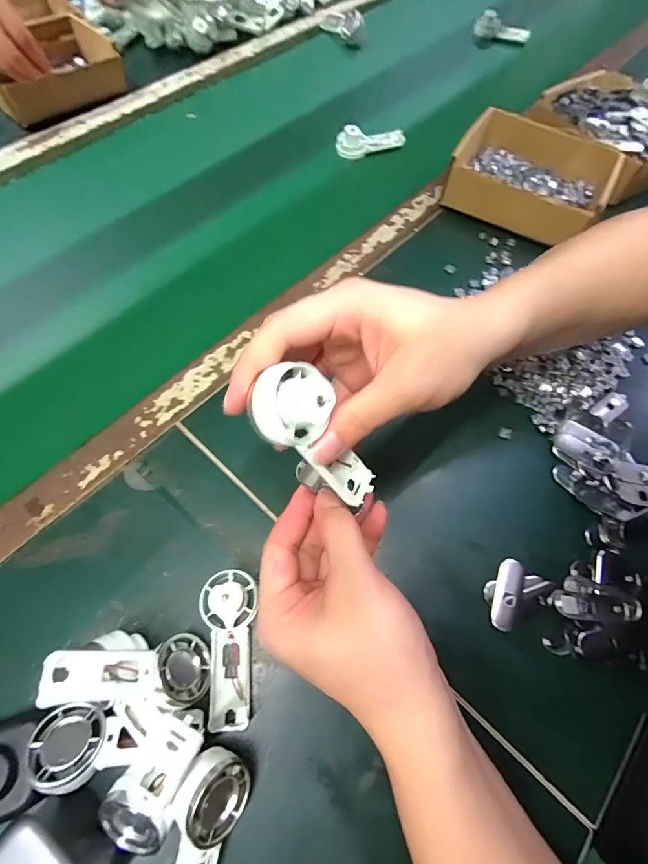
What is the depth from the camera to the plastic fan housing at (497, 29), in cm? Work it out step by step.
Edge pixels: (473, 25), (530, 31)
Actual size parallel to the image plane ≈ 9.9 cm
Size in pixels = √((530 − 473)² + (31 − 25)²) = 57 px
Focal length ≈ 390 px
Depth = focal length × actual size ÷ size in pixels = 390 × 9.9 ÷ 57 = 67.7 cm
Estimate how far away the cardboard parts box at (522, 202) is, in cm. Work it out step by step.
Edge pixels: (454, 149), (605, 208)
Actual size parallel to the image plane ≈ 19.2 cm
Size in pixels = √((605 − 454)² + (208 − 149)²) = 162 px
Depth = focal length × actual size ÷ size in pixels = 390 × 19.2 ÷ 162 = 46.2 cm
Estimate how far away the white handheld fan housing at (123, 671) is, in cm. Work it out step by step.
Edge pixels: (42, 669), (209, 672)
Actual size parallel to the image plane ≈ 9.8 cm
Size in pixels = √((209 − 42)² + (672 − 669)²) = 167 px
Depth = focal length × actual size ÷ size in pixels = 390 × 9.8 ÷ 167 = 22.9 cm
